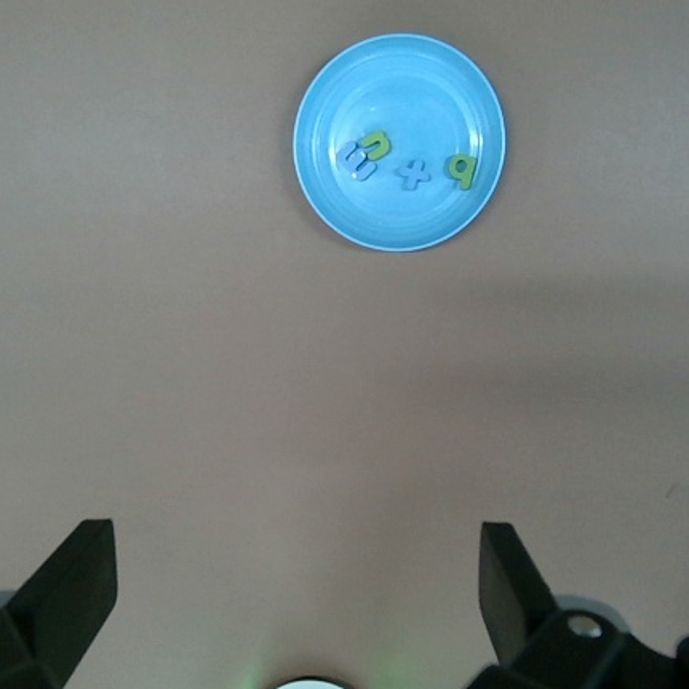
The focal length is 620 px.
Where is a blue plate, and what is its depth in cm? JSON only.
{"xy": [400, 123], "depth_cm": 59.6}
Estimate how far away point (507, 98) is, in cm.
59.5
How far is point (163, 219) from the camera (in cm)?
62.7
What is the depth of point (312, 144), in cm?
59.5
